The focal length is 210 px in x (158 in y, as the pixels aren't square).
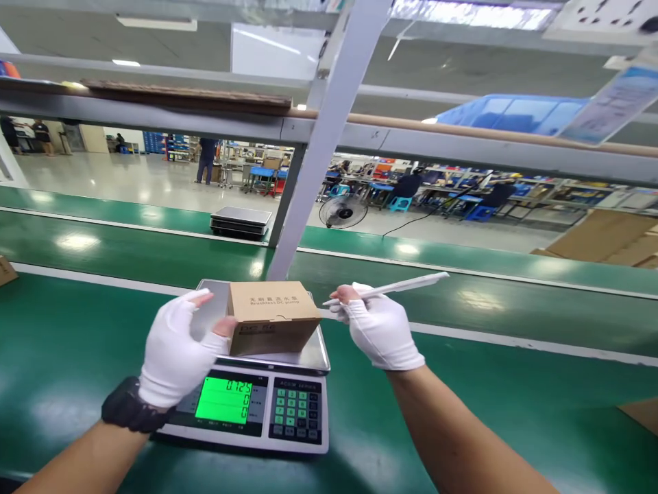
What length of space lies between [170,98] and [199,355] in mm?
487

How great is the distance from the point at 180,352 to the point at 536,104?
667 millimetres

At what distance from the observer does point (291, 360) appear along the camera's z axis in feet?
1.132

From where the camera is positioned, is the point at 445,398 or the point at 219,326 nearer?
the point at 219,326

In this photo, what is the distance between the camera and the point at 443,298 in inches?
37.44

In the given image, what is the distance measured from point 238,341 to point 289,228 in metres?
0.269

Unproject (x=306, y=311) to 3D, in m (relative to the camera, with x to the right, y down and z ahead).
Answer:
(-0.034, 0.120, 0.312)

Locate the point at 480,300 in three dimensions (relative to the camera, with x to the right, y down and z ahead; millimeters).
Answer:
(512, 260, 1030)

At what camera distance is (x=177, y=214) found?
18.590 feet

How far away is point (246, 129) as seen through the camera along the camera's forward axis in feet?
1.099

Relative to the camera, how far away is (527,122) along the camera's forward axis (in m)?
0.467

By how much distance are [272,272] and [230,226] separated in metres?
0.544

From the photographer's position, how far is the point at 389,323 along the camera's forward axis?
27.7 centimetres

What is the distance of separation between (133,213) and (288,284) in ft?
20.729

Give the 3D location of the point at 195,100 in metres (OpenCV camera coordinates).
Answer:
(-0.201, -0.308, 0.287)

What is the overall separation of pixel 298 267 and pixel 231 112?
70.2cm

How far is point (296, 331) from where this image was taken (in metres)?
0.312

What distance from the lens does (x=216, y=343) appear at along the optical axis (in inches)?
8.10

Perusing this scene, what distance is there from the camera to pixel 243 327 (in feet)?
0.867
